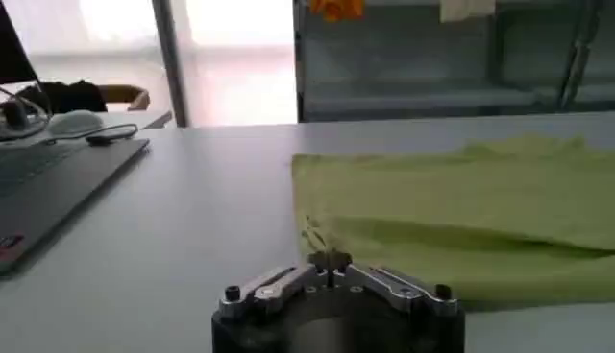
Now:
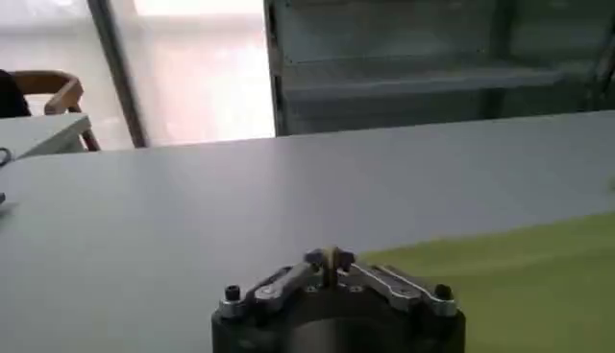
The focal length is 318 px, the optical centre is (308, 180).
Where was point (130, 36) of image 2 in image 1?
[186, 60]
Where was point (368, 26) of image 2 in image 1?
[379, 55]
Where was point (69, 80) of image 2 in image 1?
[141, 92]
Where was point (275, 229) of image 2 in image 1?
[289, 157]
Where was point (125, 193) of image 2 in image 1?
[208, 144]
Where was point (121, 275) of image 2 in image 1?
[215, 168]
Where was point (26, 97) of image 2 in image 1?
[107, 104]
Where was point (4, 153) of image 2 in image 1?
[133, 127]
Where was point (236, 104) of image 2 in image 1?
[268, 116]
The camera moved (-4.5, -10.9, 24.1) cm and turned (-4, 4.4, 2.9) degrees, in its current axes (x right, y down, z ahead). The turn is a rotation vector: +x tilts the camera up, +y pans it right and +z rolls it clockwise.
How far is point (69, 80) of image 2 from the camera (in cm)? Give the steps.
In image 1: (141, 92)
Lens distortion: small
Corrected for the turn = (141, 92) rotated by (4, -4.4, -2.9) degrees = (99, 73)
Disparity in x = 99 - 69 = 30 px
Pixels from centre = 99 - 308 = -209 px
Depth = (focal length * move right - pixels from centre * move ahead) / disparity = (318 * (-4.5) - (-209) * 24.1) / 30 = (-1431 - (-5036.9)) / 30 = 3605.9 / 30 = 120.2 cm
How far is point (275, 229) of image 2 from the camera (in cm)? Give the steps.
In image 1: (289, 157)
Lens distortion: small
Corrected for the turn = (289, 157) rotated by (4, -4.4, -2.9) degrees = (262, 136)
Disparity in y = 136 - 229 = -93 px
Pixels from centre = 136 - 180 = -44 px
Depth = (focal length * move down - pixels from centre * move ahead) / disparity = (318 * (-10.9) - (-44) * 24.1) / (-93) = (-3466.2 - (-1060.4)) / (-93) = -2405.8 / (-93) = 25.9 cm
